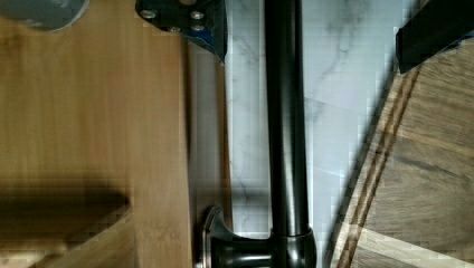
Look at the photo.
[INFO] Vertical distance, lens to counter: 10.8 in.
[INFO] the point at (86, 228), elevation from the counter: 6.3 in.
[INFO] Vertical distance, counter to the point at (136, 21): 5.0 in.
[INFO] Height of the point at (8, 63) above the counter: 5.1 in.
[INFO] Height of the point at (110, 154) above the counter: 5.0 in.
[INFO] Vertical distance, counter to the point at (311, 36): 0.0 in.
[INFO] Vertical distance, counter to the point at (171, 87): 5.0 in.
